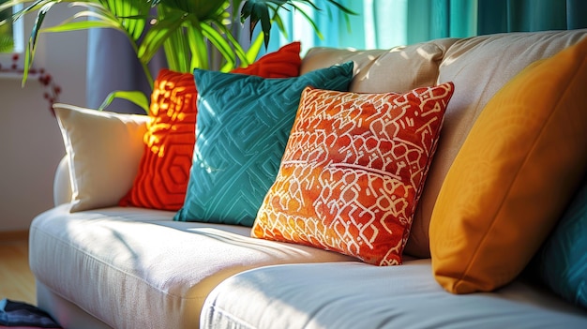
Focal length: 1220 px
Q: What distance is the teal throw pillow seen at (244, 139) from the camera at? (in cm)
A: 356.1 cm
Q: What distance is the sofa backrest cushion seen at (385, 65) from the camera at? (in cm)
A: 351.9 cm
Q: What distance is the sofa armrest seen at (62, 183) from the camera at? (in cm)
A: 409.5 cm
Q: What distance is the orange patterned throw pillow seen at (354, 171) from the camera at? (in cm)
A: 311.6 cm
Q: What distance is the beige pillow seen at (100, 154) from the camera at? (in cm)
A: 394.3 cm
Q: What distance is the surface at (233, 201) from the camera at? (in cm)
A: 353.7 cm
